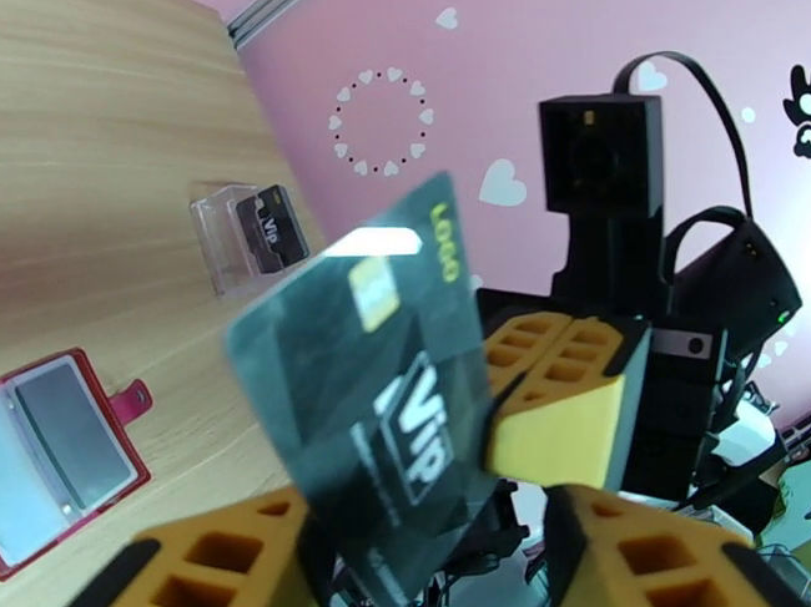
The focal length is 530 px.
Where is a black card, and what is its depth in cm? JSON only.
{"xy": [358, 360], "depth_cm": 7.4}
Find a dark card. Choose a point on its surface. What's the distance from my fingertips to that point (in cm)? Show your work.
Where the fingertips would meet: at (443, 505), depth: about 9.0 cm
Dark card: at (272, 233), depth: about 52.8 cm
Forward = object depth - fingertip depth = 52.8 - 9.0 = 43.8 cm
Right of the fingertips: about -16.6 cm
Down from the fingertips: about -6.4 cm
Straight-line distance = sqrt(forward^2 + right^2 + down^2) = sqrt(43.8^2 + (-16.6)^2 + (-6.4)^2) = 47.3 cm
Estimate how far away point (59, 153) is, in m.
0.355
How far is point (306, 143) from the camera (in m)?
0.811
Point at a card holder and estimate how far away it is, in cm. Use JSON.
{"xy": [33, 455], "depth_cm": 21.9}
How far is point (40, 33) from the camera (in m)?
0.369
